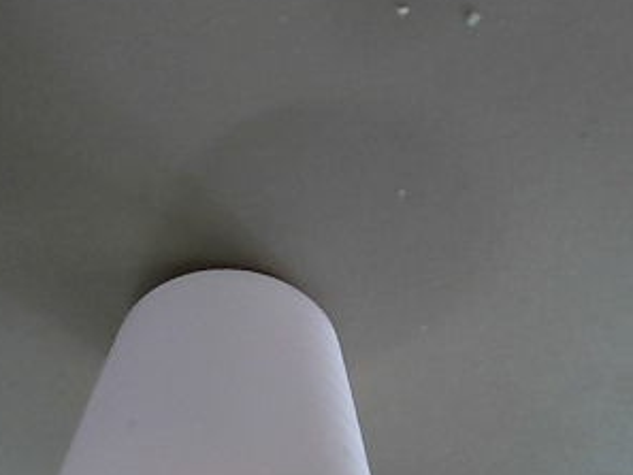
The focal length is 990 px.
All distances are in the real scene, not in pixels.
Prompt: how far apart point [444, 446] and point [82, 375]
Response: ~10.6 centimeters

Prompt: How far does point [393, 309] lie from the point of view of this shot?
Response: Its depth is about 25.7 centimeters.

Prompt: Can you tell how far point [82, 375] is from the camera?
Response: 27.0 centimeters.

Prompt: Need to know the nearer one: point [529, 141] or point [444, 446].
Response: Point [529, 141] is closer.

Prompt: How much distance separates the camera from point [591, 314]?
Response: It's about 25.8 centimeters away.

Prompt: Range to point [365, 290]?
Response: I'd estimate 25.3 centimeters.

